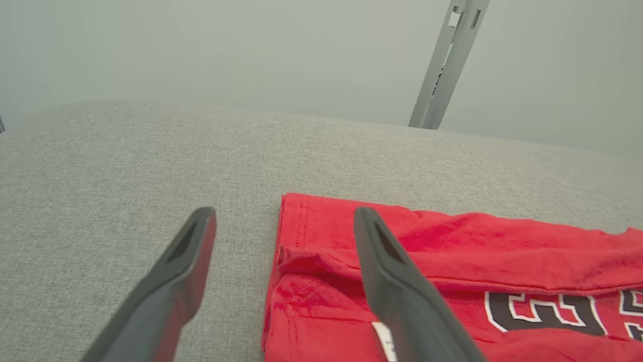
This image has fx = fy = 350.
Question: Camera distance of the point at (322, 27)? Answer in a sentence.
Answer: Looking through the camera, the point at (322, 27) is about 715 millimetres away.

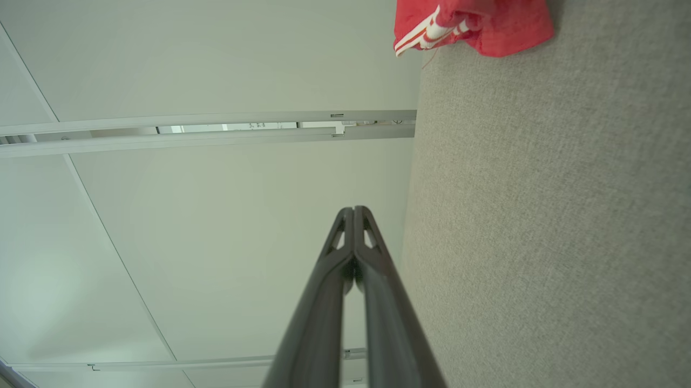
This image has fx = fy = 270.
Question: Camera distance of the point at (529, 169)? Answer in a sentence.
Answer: Looking through the camera, the point at (529, 169) is about 174 millimetres away.

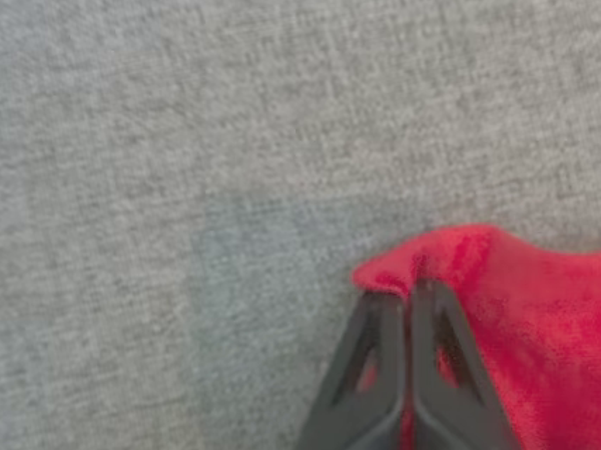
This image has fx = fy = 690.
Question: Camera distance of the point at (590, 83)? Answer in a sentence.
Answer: Looking through the camera, the point at (590, 83) is about 95 millimetres away.

